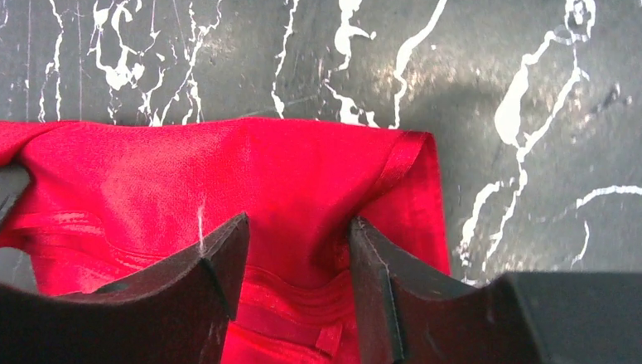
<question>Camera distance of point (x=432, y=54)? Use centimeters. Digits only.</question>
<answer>13.7</answer>
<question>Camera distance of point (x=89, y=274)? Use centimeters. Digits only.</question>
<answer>19.9</answer>
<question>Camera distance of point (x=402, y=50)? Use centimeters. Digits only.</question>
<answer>14.0</answer>
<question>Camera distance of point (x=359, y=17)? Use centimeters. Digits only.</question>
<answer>14.2</answer>
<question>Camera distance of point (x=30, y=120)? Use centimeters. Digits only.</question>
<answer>20.3</answer>
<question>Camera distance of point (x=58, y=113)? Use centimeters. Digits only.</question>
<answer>19.6</answer>
